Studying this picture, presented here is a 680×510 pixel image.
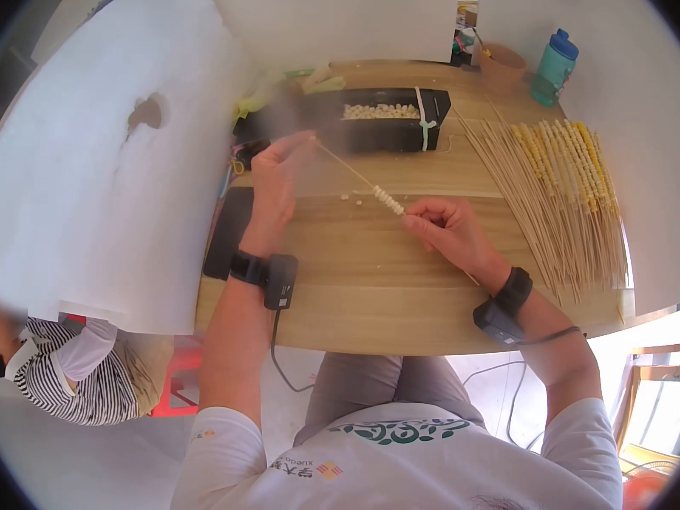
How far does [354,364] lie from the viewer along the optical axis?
1.398 feet

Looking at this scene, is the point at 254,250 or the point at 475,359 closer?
the point at 254,250

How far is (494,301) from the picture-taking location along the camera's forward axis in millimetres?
257

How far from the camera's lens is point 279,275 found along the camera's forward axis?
31.0 cm

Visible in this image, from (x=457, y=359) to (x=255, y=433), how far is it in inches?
40.06

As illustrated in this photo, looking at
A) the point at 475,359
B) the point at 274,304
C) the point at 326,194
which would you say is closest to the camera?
the point at 274,304

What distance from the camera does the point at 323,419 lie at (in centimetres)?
42.4

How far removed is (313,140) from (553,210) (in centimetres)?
39.9

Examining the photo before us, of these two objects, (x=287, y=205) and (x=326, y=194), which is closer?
(x=287, y=205)

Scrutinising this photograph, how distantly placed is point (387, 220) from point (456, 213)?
11.5cm

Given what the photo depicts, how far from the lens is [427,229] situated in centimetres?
29.2

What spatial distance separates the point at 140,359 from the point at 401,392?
764 millimetres

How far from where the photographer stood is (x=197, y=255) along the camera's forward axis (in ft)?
1.31

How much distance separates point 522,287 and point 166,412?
41.88 inches

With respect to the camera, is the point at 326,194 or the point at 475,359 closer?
the point at 326,194

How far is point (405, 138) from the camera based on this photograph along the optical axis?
1.202ft

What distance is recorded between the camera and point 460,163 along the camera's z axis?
1.240 feet

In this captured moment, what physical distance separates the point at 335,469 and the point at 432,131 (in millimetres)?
456

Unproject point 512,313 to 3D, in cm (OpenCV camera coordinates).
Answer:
(20.2, 6.9, 25.1)

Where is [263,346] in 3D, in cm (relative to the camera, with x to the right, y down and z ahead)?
(-10.4, 12.4, 33.0)

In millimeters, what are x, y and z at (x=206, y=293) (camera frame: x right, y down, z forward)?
(-225, 64, 394)

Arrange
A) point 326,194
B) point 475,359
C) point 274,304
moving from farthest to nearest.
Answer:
1. point 475,359
2. point 326,194
3. point 274,304

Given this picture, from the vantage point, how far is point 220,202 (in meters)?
0.45
